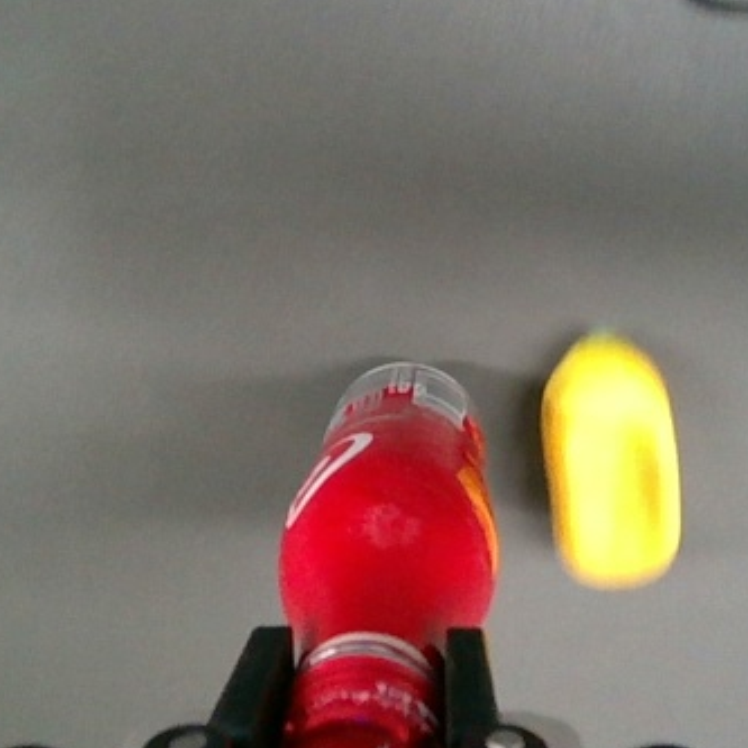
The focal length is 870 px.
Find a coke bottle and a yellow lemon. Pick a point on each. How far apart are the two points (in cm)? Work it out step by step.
Coke bottle: pixel (382, 540), depth ≈ 17.4 cm
Yellow lemon: pixel (614, 463), depth ≈ 27.9 cm
Offset across the image ≈ 7.1 cm
Depth offset = 27.9 - 17.4 = 10.5 cm
Straight-line distance = sqrt(offset across the image^2 + depth offset^2) = sqrt(7.1^2 + 10.5^2) = 12.7 cm
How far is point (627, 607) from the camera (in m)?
0.339
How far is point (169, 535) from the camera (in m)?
0.339
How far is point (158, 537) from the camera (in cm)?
33.9
